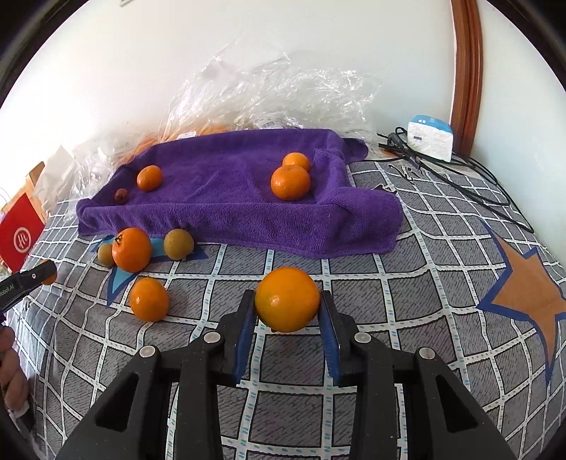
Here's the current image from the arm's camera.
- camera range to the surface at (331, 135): 275 mm
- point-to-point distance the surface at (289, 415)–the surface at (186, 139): 403 mm
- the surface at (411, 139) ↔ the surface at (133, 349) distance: 469 mm
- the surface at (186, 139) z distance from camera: 326 mm
